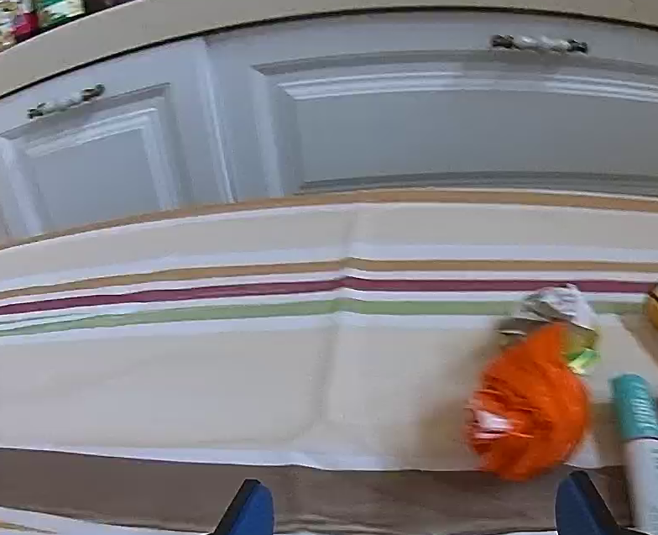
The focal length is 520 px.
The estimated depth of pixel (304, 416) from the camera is 19.8 cm.
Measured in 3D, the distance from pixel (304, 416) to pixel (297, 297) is 8.4 cm.
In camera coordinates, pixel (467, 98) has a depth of 60.3 cm.
